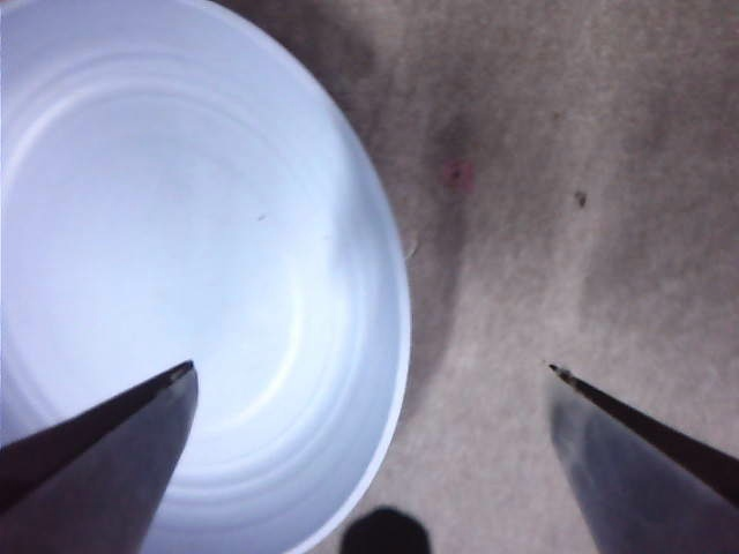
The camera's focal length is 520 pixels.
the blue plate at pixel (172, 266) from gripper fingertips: 10.2 cm
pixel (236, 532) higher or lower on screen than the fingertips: lower
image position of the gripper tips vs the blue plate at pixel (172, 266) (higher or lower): lower
